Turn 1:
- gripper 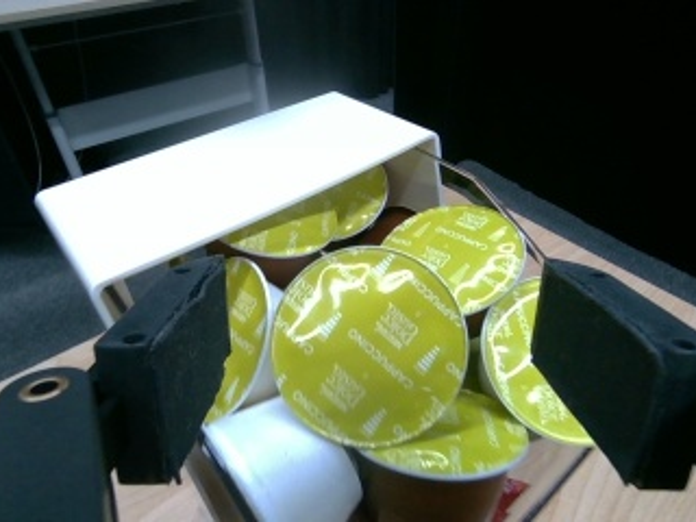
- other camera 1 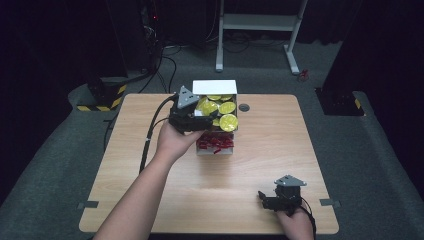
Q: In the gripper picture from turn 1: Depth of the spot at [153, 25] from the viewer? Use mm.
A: 1583 millimeters
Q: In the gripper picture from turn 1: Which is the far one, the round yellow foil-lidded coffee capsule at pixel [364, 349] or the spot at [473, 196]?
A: The spot at [473, 196]
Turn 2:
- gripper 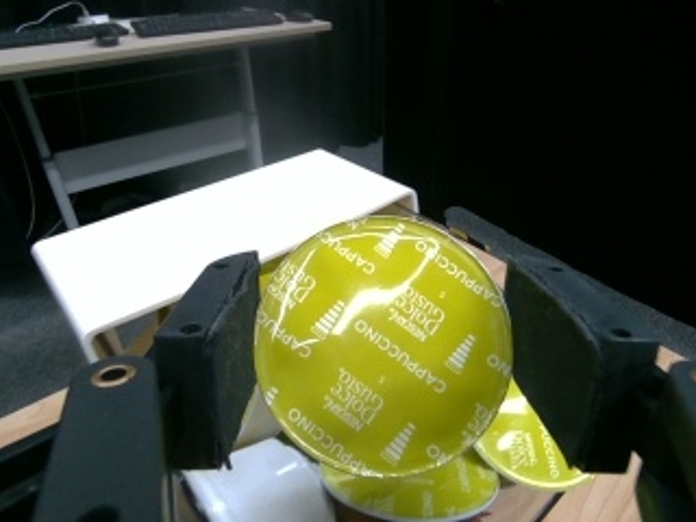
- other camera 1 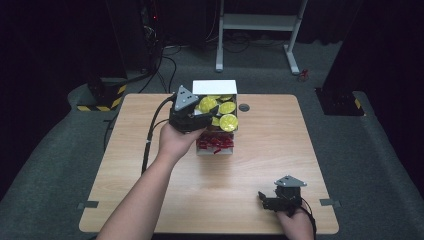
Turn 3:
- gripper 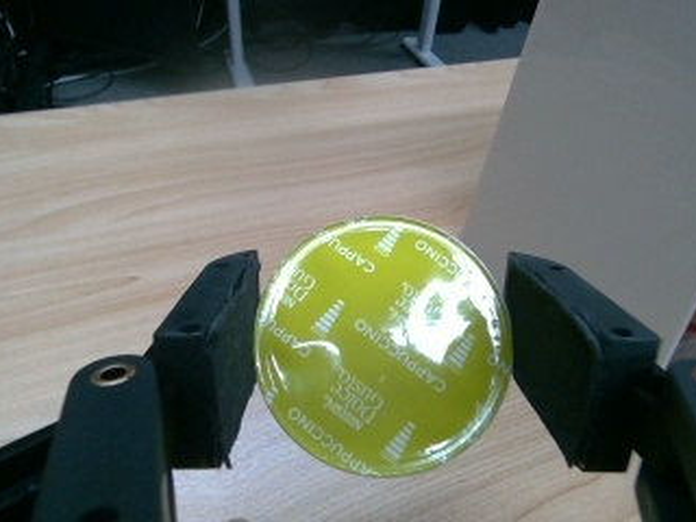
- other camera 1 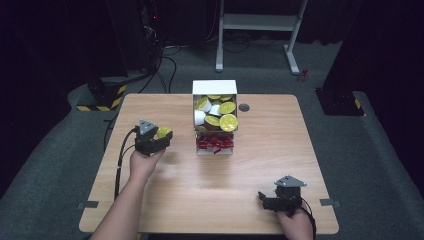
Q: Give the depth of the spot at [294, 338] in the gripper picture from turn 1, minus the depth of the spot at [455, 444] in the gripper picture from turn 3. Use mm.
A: 43 millimeters
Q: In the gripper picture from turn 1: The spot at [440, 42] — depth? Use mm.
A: 1408 millimeters
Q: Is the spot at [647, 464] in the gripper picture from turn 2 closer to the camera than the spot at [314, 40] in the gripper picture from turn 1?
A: Yes
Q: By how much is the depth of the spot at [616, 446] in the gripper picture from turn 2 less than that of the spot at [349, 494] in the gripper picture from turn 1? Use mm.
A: 52 millimeters
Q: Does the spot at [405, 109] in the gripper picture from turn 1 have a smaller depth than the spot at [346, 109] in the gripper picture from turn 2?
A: Yes
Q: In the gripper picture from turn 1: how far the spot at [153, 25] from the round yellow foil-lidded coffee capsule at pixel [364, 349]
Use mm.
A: 1804 millimeters
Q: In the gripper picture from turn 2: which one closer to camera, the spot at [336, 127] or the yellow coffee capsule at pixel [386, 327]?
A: The yellow coffee capsule at pixel [386, 327]
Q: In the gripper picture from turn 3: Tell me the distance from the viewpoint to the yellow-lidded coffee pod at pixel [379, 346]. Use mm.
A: 84 millimeters
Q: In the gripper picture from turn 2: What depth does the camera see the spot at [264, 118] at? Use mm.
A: 2099 millimeters
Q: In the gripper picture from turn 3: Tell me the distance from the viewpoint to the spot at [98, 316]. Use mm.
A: 216 millimeters
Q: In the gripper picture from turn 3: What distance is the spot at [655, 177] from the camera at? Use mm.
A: 150 millimeters
